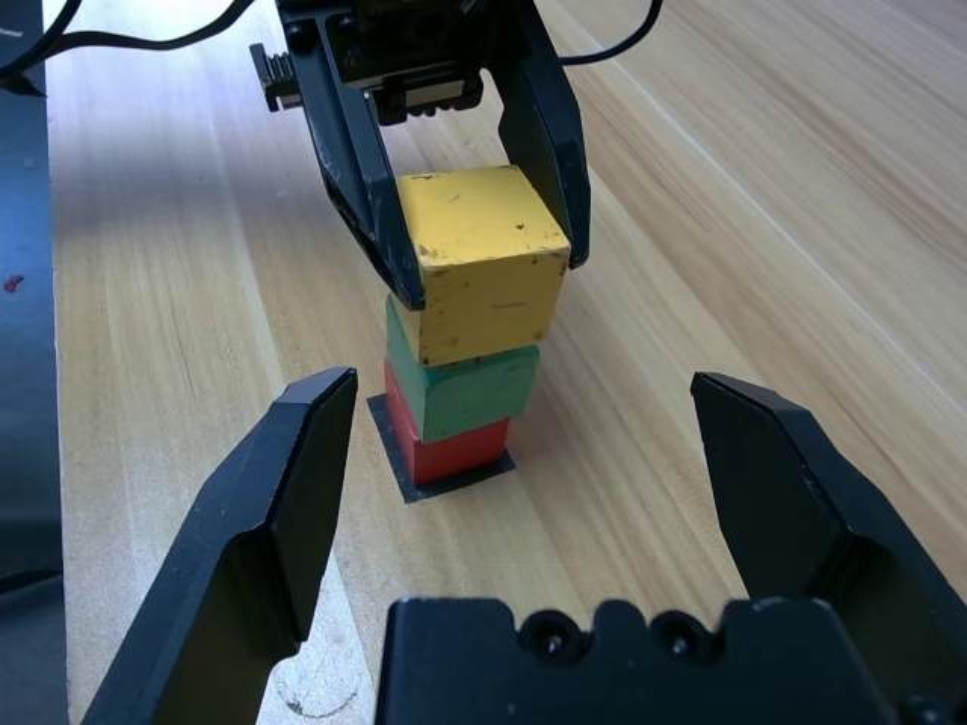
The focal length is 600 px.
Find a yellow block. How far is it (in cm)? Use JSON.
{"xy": [491, 248], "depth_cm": 15.7}
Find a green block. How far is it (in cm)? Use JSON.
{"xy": [455, 399], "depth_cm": 19.6}
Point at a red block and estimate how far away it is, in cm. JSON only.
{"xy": [431, 461], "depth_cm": 23.5}
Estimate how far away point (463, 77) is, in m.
0.20
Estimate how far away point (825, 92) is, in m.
0.47
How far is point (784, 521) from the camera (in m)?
0.09
